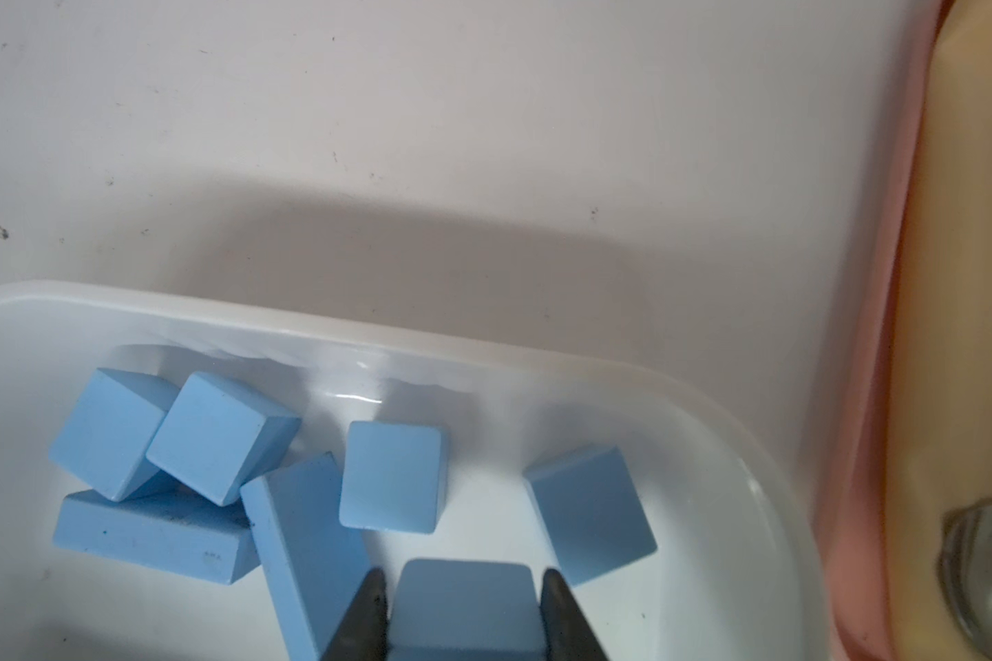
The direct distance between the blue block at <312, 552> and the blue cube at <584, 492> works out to 87 mm.
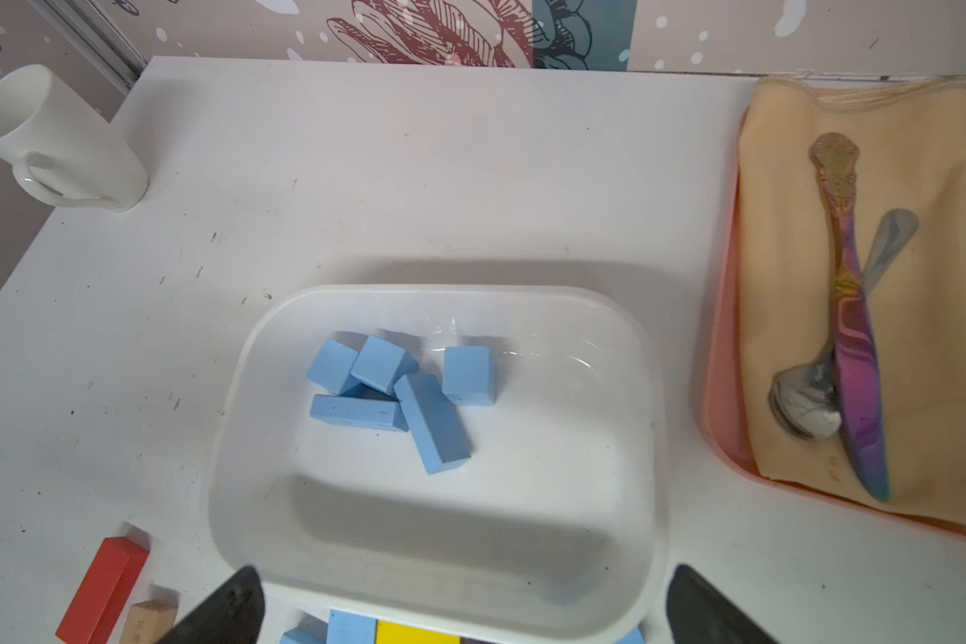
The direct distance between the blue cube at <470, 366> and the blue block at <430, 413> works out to 38 mm.
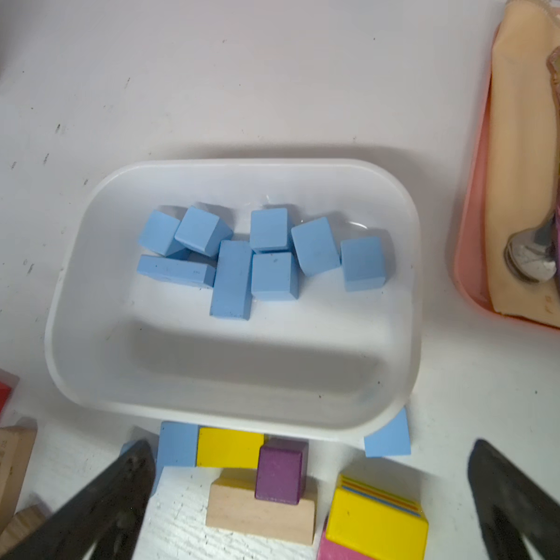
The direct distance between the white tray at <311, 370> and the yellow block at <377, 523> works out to 98 mm.
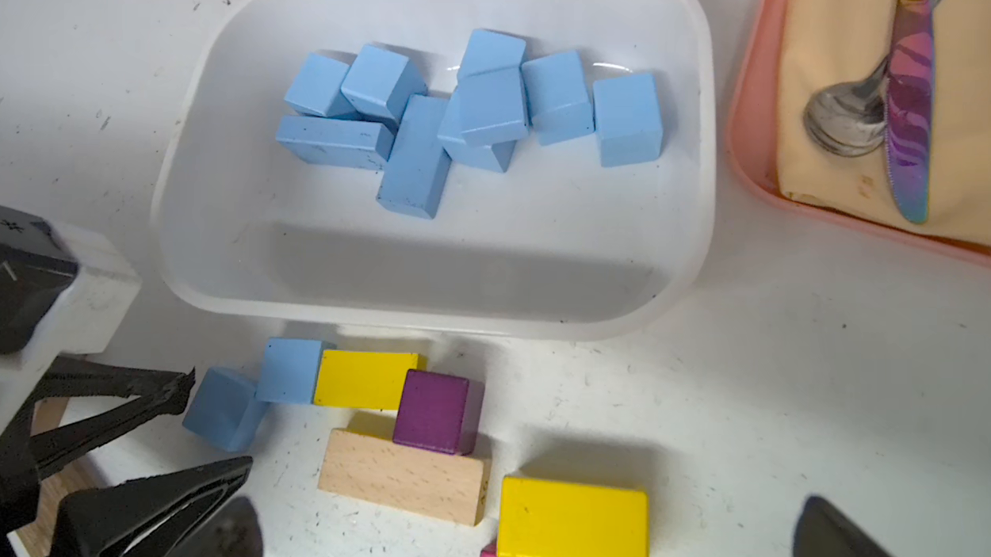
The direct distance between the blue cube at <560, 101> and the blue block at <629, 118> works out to 34 mm.
